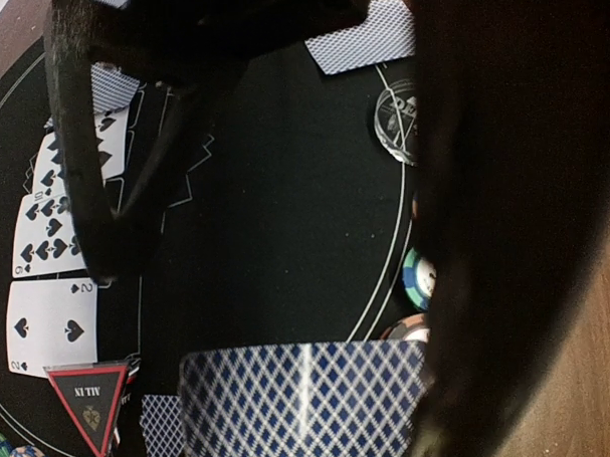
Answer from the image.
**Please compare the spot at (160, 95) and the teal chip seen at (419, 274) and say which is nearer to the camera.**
Looks like the teal chip seen at (419, 274).

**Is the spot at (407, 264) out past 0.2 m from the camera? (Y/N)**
N.

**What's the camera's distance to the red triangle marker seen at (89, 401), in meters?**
The camera is 0.139 m from the red triangle marker seen at (89, 401).

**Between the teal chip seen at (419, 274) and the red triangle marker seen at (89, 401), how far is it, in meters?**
0.183 m

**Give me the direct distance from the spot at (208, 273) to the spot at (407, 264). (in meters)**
0.099 m or so.

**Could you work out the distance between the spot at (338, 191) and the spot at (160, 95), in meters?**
Approximately 0.142 m.

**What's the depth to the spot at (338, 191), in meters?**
Approximately 0.177 m.

